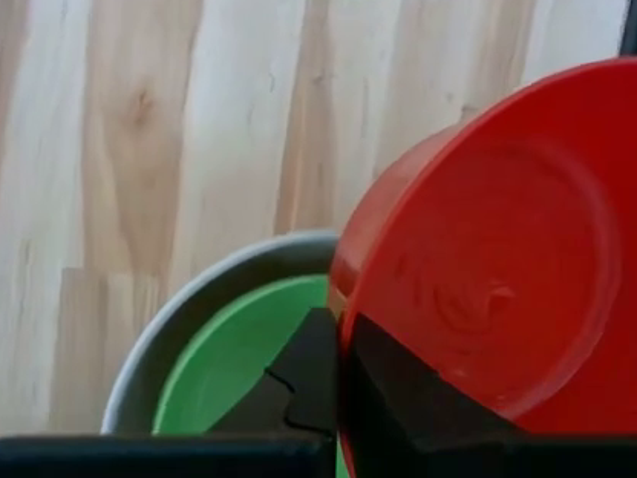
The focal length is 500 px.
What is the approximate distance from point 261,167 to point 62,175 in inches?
3.23

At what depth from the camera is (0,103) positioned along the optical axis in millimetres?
181

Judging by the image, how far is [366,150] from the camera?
9.43 inches

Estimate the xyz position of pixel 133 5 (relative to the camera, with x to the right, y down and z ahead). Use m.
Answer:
(-0.074, -0.093, 0.195)

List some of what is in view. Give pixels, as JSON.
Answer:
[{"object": "pale grey-white bowl", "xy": [198, 290]}, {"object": "green bowl", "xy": [238, 366]}]

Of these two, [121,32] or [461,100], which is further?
[461,100]

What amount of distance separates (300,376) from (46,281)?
16.1cm

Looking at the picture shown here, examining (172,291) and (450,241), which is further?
(172,291)

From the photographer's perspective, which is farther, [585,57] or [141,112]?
[585,57]

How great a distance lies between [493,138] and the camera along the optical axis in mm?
144

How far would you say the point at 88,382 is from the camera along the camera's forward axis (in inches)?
8.04

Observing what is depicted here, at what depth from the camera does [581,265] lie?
163 millimetres

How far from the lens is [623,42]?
0.296 meters

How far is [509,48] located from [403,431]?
0.833 feet

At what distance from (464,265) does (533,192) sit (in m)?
0.030

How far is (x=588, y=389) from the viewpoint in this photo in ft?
0.536

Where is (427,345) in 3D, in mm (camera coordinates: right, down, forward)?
(34, 33, 155)

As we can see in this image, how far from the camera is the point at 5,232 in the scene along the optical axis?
0.612ft
